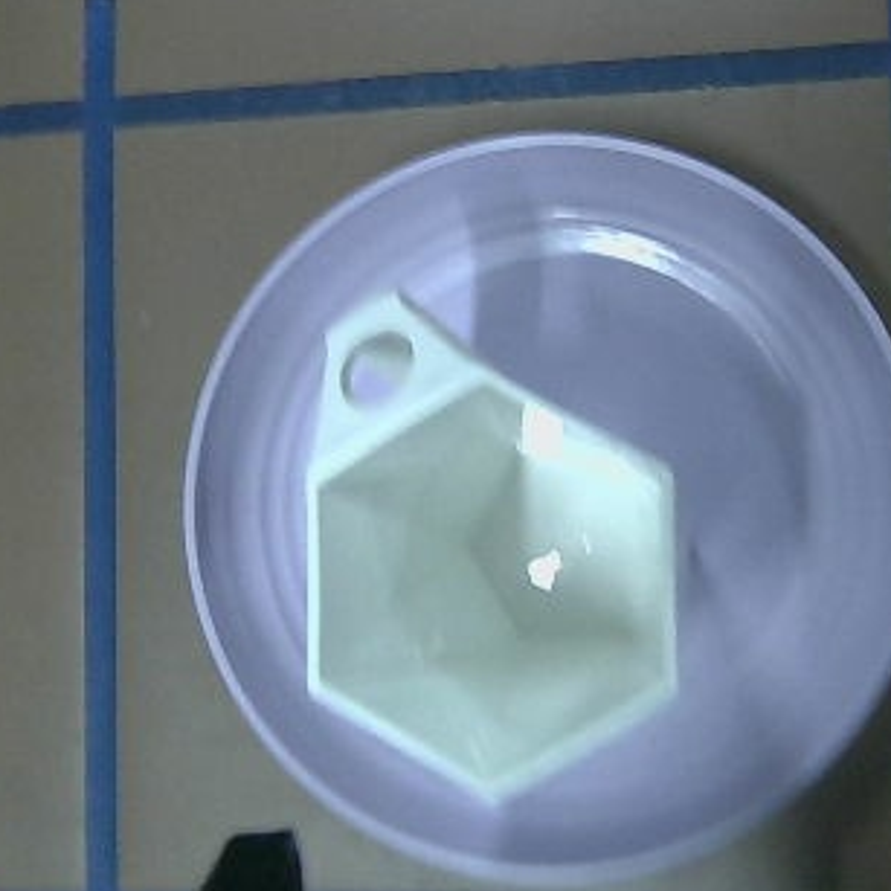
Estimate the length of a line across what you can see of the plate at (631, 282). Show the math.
Physical span ≈ 19.9 cm
Edge pixels: (558, 134), (558, 880)
Apparent span = 880 − 134 = 746 px
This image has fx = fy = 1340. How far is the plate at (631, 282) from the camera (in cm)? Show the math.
Distance = focal length × physical span / apparent span = 1340 × 19.9 / 746 = 35.7 cm
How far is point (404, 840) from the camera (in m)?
0.36
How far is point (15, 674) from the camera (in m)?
0.40
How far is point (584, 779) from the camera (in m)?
0.37
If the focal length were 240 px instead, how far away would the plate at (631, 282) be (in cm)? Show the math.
Distance = focal length × physical span / apparent span = 240 × 19.9 / 746 = 6.4 cm
